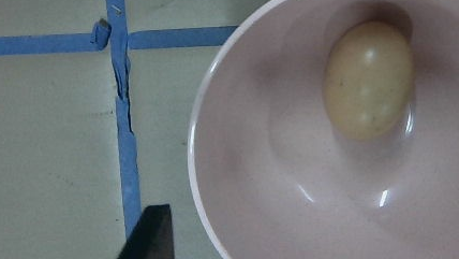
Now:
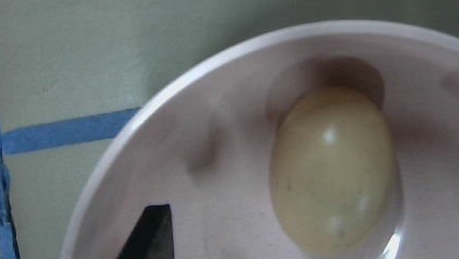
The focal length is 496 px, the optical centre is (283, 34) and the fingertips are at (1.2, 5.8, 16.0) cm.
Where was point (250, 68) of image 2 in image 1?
[317, 2]
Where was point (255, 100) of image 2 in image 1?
[317, 27]
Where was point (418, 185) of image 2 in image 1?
[426, 104]
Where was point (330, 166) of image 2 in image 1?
[370, 72]
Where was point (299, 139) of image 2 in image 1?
[349, 53]
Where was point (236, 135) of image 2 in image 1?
[300, 53]
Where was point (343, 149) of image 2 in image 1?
[380, 62]
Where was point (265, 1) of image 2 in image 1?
out of view
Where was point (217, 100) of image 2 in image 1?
[290, 23]
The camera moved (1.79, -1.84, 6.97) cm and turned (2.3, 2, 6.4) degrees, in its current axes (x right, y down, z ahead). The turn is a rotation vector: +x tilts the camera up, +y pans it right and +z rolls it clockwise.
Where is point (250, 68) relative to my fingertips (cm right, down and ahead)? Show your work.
Match in image 1: (317, 2)
Lens distortion: small
With the camera's turn undone = (317, 2) rotated by (-2.3, -2, -6.4) degrees = (297, 19)
Disparity in y = 19 - 68 = -49 px
Pixels from centre = 19 - 34 = -15 px
Depth = (focal length × move down - pixels from centre × move ahead) / disparity = (496 × (-1.84) - (-15) × 6.97) / (-49) = (-912.64 - (-104.55)) / (-49) = -808.09 / (-49) = 16.5 cm
Right of the camera = (x - centre x) × depth / focal length = (250 - 283) × 16.5 / 496 = -1.1 cm
Down from the camera = (y - centre y) × depth / focal length = (68 - 34) × 16.5 / 496 = 1.1 cm
From the fingertips = (right, down, depth) - fingertips = (-1.1, 1.1, 16.5) - (1.2, 5.8, 16.0) = (-2.3, -4.7, 0.5) cm
Between the fingers? no
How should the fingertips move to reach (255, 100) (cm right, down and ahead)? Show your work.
Match in image 1: (317, 27)
Lens distortion: small
With the camera's turn undone = (317, 27) rotated by (-2.3, -2, -6.4) degrees = (300, 44)
Disparity in y = 44 - 100 = -56 px
Pixels from centre = 44 - 34 = 10 px
Depth = (focal length × move down - pixels from centre × move ahead) / disparity = (496 × (-1.84) - 10 × 6.97) / (-56) = (-912.64 - 69.7) / (-56) = -982.34 / (-56) = 17.5 cm
Right of the camera = (x - centre x) × depth / focal length = (255 - 283) × 17.5 / 496 = -1.0 cm
Down from the camera = (y - centre y) × depth / focal length = (100 - 34) × 17.5 / 496 = 2.3 cm
From the fingertips = (right, down, depth) - fingertips = (-1.0, 2.3, 17.5) - (1.2, 5.8, 16.0) = (-2.2, -3.5, 1.5) cm
Between the fingers? no
